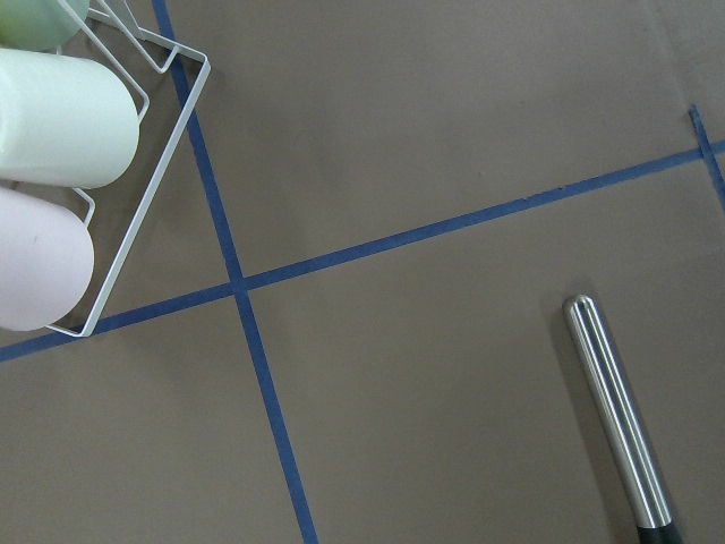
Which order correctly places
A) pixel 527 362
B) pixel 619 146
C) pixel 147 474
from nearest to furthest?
pixel 147 474 → pixel 527 362 → pixel 619 146

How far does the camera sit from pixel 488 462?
1.295ft

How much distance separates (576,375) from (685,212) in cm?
16.6

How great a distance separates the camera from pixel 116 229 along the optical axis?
0.389 meters

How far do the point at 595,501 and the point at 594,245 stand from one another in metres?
0.197

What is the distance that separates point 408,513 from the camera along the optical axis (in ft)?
1.265

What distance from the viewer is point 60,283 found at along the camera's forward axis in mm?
279

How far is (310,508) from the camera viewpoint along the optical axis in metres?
0.380

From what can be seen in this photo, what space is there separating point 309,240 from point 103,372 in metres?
0.176

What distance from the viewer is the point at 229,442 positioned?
38.0 centimetres

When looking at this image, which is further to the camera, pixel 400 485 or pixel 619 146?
pixel 619 146

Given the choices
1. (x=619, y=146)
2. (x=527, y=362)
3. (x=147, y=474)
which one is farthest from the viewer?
(x=619, y=146)

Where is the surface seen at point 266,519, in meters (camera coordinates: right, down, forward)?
(-0.069, 0.175, 0.376)

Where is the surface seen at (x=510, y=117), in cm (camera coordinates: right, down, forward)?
(12.0, -12.9, 42.9)

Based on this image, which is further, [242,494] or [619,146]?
[619,146]

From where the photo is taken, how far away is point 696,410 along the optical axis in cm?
41.3

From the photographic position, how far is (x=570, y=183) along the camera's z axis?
1.402ft

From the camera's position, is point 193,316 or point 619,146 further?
point 619,146

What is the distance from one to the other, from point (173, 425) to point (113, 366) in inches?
2.39

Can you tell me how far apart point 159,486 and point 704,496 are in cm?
41.1

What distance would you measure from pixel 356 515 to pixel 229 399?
0.125 m

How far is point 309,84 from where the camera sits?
41.7 centimetres

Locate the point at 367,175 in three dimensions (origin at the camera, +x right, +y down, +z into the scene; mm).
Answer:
(3, -78, 413)
